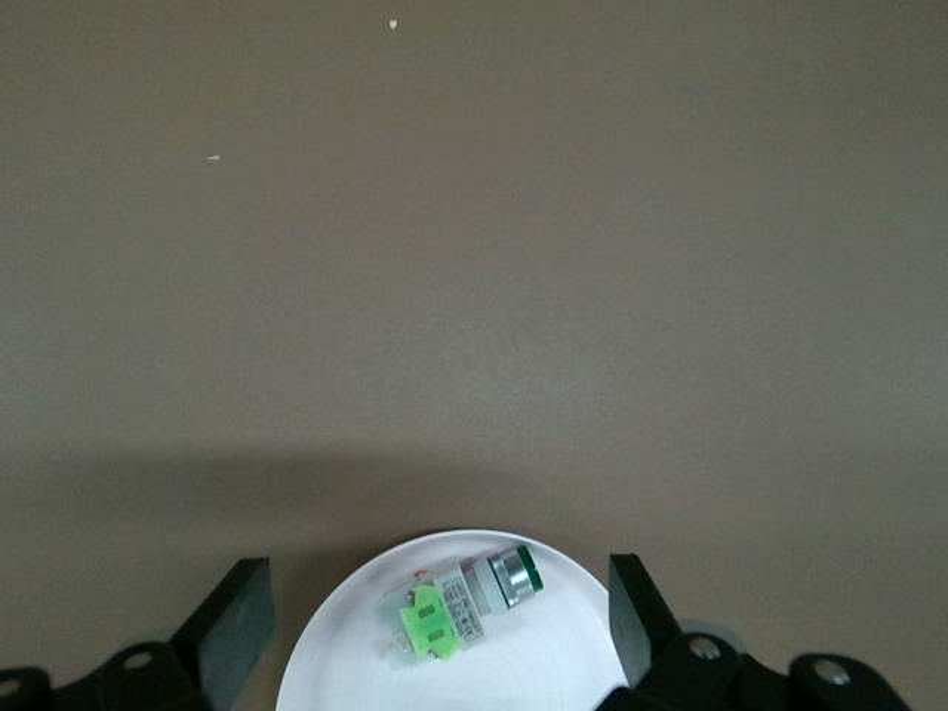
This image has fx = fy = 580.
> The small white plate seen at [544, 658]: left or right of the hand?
I'd say right.
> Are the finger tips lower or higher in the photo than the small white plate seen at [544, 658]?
The finger tips are higher in the photo.
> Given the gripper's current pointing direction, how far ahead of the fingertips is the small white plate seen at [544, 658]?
Estimated 0.12 m.
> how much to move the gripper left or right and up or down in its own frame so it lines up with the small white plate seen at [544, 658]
You'd move 0.05 m to the right and 0.11 m down.
